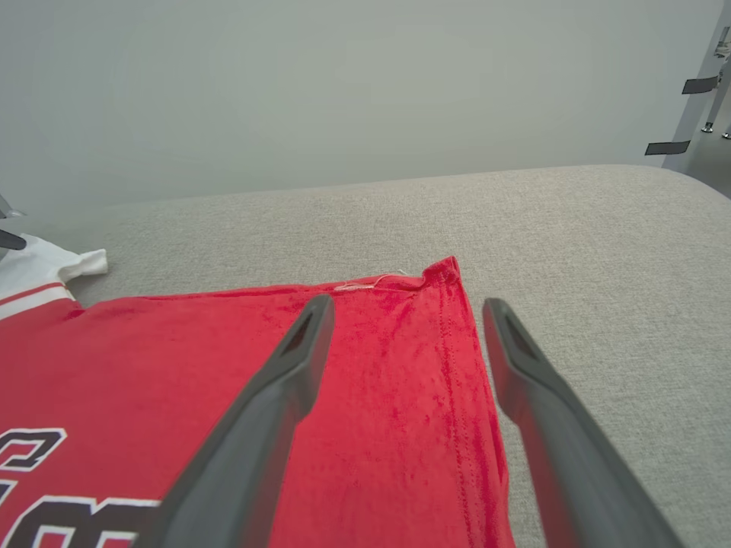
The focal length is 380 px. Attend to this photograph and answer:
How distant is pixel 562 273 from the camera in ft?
0.827

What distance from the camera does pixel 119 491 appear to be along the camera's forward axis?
181mm

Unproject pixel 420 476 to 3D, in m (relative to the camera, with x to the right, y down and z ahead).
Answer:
(0.025, 0.092, 0.167)

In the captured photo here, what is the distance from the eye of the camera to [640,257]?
257 millimetres

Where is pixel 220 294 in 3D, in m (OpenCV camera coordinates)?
(-0.099, 0.014, 0.265)

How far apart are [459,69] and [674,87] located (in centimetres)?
30.8

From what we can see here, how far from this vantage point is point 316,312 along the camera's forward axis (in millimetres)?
99

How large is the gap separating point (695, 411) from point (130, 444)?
0.288m

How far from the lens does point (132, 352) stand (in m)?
0.242

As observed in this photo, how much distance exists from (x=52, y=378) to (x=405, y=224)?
0.863 ft

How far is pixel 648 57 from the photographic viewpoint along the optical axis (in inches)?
18.20

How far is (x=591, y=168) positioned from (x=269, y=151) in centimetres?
46.2

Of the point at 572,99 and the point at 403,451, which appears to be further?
the point at 572,99

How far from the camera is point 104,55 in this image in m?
0.533

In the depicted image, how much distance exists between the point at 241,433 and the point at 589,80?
0.615 m

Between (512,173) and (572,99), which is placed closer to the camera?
(512,173)

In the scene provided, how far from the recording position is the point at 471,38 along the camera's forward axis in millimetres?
473

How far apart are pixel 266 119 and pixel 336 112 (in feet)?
0.350

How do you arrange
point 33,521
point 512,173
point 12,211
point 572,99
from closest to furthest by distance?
point 33,521, point 512,173, point 572,99, point 12,211

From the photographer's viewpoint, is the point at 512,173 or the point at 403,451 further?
the point at 512,173

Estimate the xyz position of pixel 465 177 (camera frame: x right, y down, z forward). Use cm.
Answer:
(10.8, -10.4, 39.5)

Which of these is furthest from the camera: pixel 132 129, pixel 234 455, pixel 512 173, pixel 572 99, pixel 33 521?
pixel 132 129

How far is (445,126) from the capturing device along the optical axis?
0.553m
